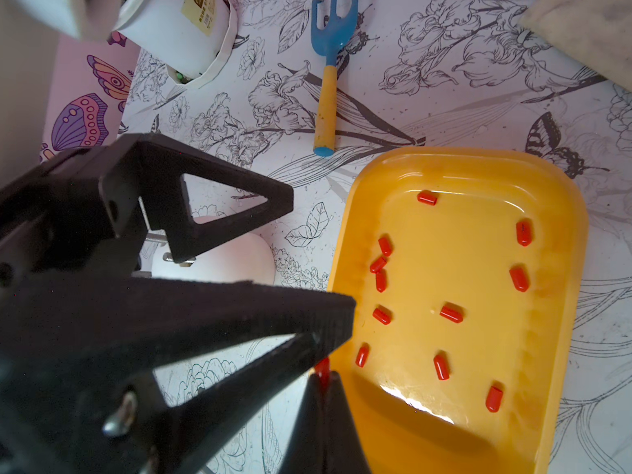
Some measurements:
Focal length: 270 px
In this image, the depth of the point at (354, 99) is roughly 13 in.
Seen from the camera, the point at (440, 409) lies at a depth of 10 in.
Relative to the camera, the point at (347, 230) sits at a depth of 10 in.
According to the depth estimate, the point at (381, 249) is 11 in from the camera.
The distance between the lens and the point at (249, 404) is 3 in.
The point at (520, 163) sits 8 in from the camera.
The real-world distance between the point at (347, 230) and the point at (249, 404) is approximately 7 in.
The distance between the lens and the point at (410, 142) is 12 in.
